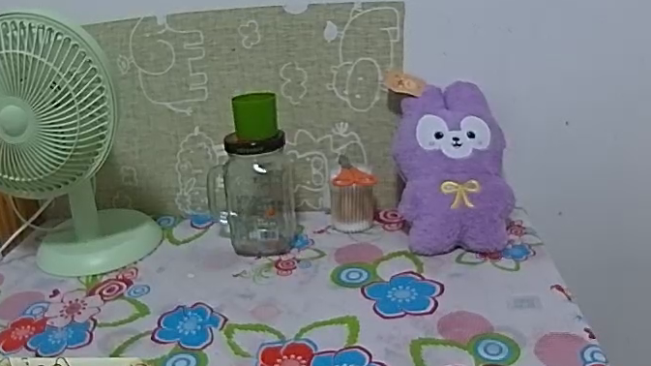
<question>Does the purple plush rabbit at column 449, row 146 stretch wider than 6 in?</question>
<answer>no</answer>
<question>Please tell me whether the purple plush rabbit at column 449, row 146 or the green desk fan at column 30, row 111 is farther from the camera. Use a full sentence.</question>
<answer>Of the purple plush rabbit at column 449, row 146 and the green desk fan at column 30, row 111, the one farther from the camera is the purple plush rabbit.</answer>
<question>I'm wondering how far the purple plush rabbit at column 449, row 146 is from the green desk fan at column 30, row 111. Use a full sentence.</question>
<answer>From the green desk fan at column 30, row 111 to the purple plush rabbit at column 449, row 146 it is 47.5 cm.</answer>
